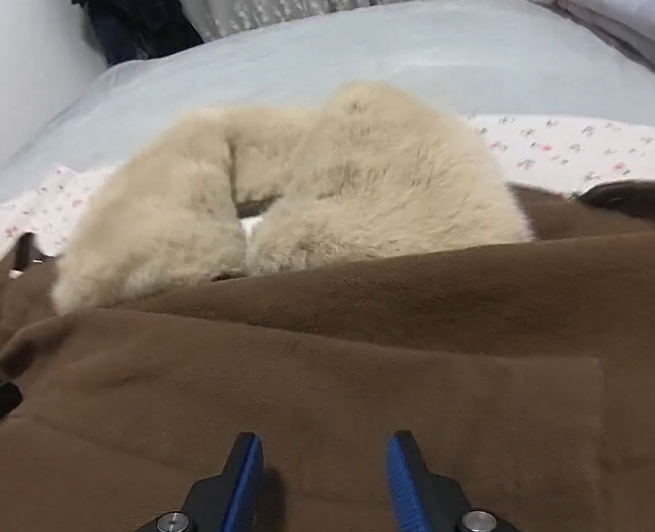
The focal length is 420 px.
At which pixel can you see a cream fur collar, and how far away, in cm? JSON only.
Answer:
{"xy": [295, 194], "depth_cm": 19.8}

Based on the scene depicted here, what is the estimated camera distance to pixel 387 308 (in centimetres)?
13.8

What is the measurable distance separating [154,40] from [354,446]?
7.511ft

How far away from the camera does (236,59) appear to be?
810mm

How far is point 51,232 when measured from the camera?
394 mm

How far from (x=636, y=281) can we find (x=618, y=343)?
2.4cm

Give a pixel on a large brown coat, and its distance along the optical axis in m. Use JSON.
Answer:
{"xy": [391, 349], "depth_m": 0.133}

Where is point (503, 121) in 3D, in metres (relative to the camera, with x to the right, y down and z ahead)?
(0.152, -0.131, 0.330)

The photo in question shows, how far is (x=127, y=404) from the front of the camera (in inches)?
5.31

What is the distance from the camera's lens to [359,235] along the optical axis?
165 millimetres

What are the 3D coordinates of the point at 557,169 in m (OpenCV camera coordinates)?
(0.160, -0.074, 0.260)

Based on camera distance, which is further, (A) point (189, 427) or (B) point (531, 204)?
(B) point (531, 204)

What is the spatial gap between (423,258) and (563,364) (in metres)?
0.059

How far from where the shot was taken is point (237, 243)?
0.605 ft

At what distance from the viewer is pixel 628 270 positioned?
122 mm

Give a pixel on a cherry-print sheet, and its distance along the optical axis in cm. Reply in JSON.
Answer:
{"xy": [594, 152], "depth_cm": 27.1}

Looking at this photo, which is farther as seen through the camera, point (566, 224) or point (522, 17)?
point (522, 17)

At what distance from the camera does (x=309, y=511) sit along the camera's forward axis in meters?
0.101

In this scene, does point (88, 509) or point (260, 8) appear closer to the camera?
point (88, 509)

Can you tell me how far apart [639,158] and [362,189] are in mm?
246
